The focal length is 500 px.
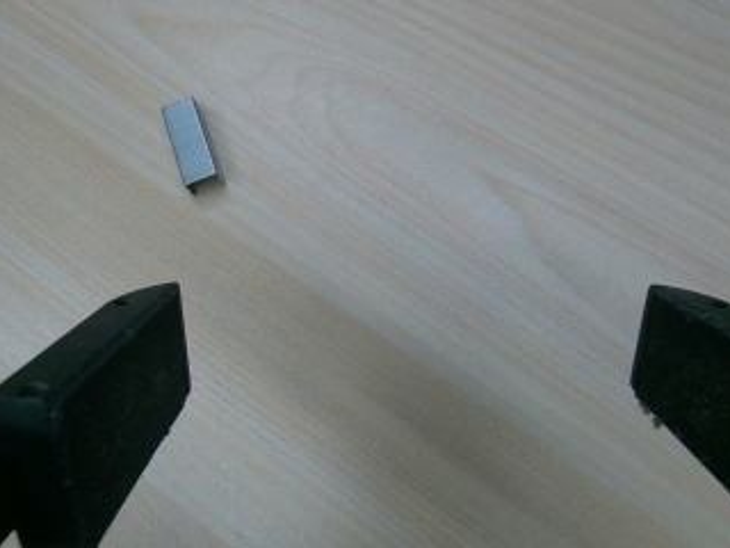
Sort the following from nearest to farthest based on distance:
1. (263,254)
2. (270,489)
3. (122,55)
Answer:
1. (270,489)
2. (263,254)
3. (122,55)

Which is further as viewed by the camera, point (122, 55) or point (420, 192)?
point (122, 55)

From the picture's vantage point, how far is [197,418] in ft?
0.532

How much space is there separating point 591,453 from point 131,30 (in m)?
0.235

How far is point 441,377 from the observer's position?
0.160 meters

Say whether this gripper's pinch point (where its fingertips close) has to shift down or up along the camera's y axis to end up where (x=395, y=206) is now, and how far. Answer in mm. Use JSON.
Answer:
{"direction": "up", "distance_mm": 30}

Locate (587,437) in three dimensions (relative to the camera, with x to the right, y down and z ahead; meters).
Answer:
(0.069, 0.051, 0.153)

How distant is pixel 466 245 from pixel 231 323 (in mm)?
85

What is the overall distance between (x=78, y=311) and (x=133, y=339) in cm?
12.0

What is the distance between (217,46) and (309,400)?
145mm

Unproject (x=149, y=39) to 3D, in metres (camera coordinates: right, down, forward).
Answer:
(-0.089, -0.097, 0.204)

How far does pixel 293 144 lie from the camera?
0.186 metres

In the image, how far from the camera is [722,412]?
0.240 feet

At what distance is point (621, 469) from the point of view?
15.0 centimetres

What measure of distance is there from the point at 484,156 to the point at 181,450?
0.145m

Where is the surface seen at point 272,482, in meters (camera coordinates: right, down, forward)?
(-0.029, 0.066, 0.156)

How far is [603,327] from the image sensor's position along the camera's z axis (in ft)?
0.530

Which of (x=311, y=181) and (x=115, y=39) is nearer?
(x=311, y=181)

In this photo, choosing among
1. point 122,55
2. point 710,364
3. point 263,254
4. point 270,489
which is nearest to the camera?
point 710,364

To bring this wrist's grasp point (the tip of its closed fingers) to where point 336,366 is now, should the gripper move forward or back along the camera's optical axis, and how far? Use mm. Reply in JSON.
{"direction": "forward", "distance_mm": 51}

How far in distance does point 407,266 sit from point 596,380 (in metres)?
0.071

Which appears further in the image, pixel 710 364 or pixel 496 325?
pixel 496 325

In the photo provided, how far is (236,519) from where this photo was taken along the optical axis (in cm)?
15.3

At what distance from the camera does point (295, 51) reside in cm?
19.8

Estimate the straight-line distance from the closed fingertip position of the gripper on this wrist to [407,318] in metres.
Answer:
0.055

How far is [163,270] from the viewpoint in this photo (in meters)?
0.176

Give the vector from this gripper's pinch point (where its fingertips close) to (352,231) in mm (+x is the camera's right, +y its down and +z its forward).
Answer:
(-14, -21, 63)
